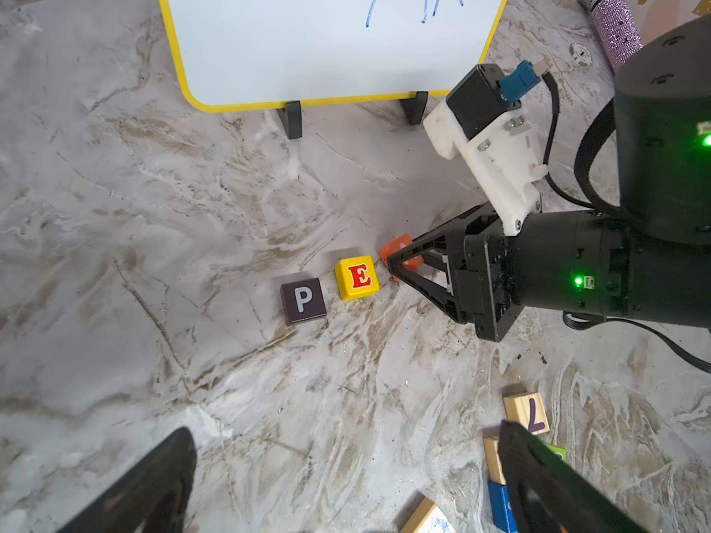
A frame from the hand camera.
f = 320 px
Approach-axis distance from fingertips to the block at (357, 277), please. (Unit: m) A rough figure will do.
Answer:
0.16 metres.
Is the closest approach of the TCP's axis to the block at (357, 277) within 0.021 metres? Write 1 for yes and 0 for no.
Answer:
0
